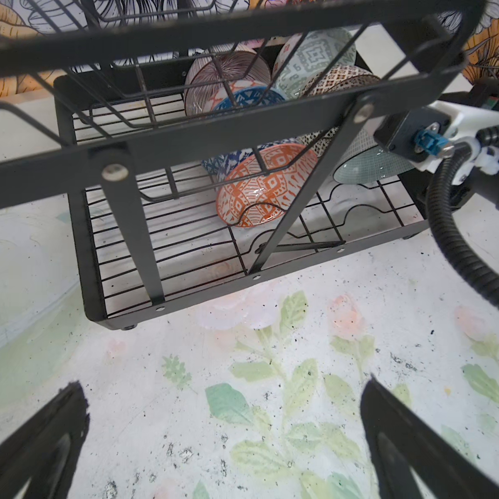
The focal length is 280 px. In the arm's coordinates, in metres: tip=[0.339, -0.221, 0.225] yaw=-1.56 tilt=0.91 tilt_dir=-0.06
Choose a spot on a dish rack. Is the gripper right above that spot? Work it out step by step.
Dish rack: pixel (147, 139)
Where the gripper would land: (203, 389)
Gap right in the image ≈ -0.027 m
Gap up in the image ≈ 0.071 m
Image right, in the arm's axes = (cos(yaw), sin(yaw)) = (cos(-1.56), sin(-1.56)) = (0.011, -1.000)
Image up, in the arm's axes = (-sin(yaw), cos(yaw)) = (1.000, 0.011)
Move = gap right × image right + gap up × image up = -0.027 × (0.011, -1.000) + 0.071 × (1.000, 0.011) = (0.071, 0.028) m
Target = tip + move = (0.339, -0.221) + (0.071, 0.028) = (0.410, -0.193) m
Length of the move = √(0.071² + 0.028²) = 0.076 m
Lined up (within 0.02 m)? 0.076 ≥ 0.02, so no
